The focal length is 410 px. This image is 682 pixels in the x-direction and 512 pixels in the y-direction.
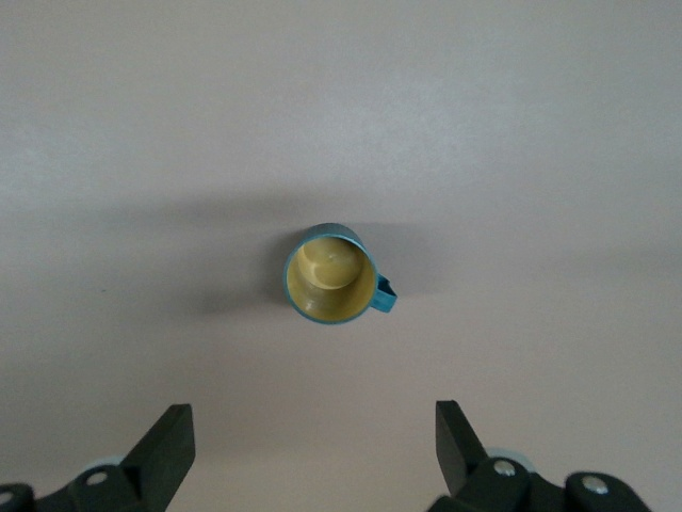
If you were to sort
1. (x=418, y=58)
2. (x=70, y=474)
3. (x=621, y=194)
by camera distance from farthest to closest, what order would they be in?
(x=70, y=474) → (x=621, y=194) → (x=418, y=58)

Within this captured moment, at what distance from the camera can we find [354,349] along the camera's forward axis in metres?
0.483

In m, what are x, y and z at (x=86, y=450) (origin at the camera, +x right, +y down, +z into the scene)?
(-0.314, 0.236, 0.499)

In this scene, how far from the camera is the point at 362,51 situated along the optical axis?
1.373 ft

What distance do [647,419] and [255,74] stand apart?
24.40 inches

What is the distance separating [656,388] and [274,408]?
1.544 feet

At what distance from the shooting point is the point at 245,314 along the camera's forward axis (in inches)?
18.51

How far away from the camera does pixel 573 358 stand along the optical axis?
1.619 ft

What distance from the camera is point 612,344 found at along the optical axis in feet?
1.611

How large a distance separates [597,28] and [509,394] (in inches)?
16.32

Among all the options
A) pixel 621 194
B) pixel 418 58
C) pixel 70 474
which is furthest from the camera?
pixel 70 474

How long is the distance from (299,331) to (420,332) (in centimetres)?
14.0

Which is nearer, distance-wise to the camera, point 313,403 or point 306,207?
point 306,207

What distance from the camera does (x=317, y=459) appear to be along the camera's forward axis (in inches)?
20.08

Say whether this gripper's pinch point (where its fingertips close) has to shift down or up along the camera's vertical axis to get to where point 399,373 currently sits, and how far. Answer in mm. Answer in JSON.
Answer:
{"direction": "down", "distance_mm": 78}

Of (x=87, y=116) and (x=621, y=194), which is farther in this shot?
(x=621, y=194)

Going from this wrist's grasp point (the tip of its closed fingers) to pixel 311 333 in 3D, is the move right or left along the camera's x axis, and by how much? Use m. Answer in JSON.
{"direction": "left", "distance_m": 0.026}

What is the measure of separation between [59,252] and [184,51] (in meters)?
0.256

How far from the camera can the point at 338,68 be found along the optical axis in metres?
0.421

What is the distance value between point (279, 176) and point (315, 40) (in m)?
0.142

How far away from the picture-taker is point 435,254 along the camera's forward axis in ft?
1.519

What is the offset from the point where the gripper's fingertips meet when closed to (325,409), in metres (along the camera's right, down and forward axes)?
(-0.011, 0.123, 0.333)

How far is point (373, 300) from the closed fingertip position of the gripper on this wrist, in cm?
22.6

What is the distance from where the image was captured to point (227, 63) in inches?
16.42

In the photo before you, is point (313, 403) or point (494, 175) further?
point (313, 403)

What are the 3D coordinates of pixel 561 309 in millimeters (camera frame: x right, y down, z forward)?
(255, 61, 481)

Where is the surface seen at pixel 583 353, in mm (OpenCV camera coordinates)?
(289, 115, 493)
